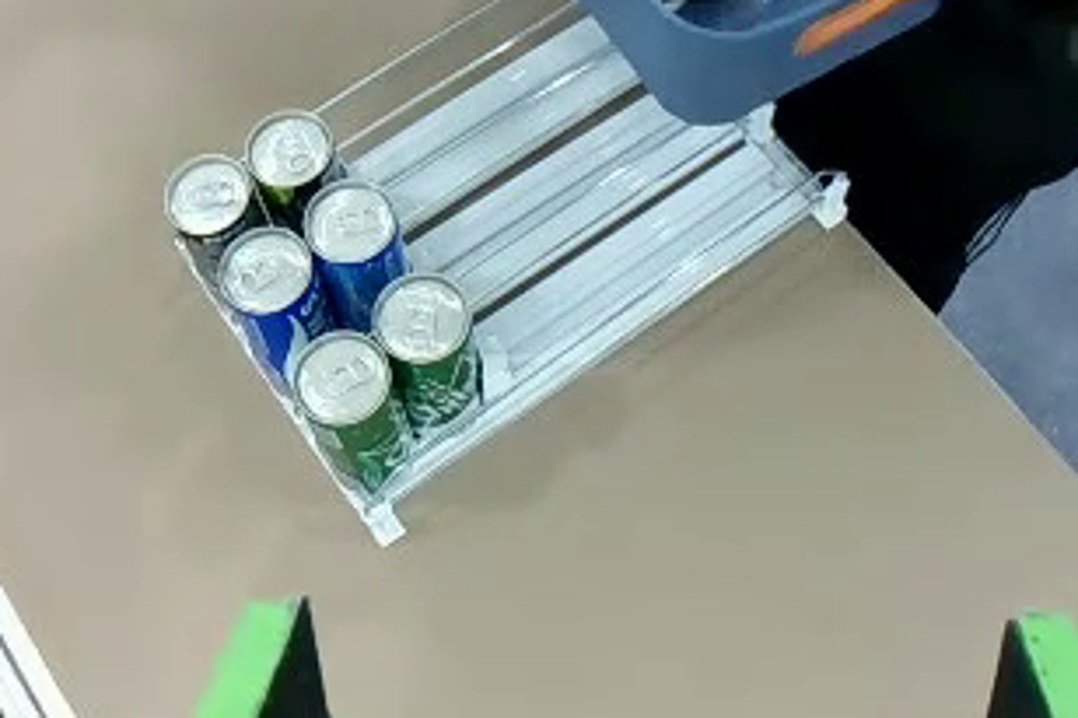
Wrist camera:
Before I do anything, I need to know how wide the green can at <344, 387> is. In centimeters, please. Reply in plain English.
Width-wise, the green can at <344, 387> comes in at 4.7 cm.
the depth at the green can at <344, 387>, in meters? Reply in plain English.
The z-distance from the camera to the green can at <344, 387> is 0.637 m.
